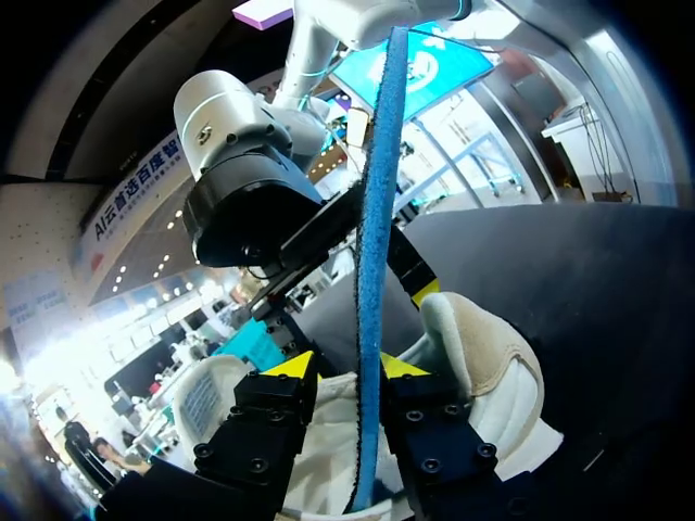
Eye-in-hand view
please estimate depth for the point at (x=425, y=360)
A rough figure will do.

Approx. 112 mm.

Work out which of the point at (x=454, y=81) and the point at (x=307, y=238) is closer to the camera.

The point at (x=307, y=238).

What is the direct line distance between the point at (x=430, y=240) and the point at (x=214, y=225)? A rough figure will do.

Approx. 551 mm.

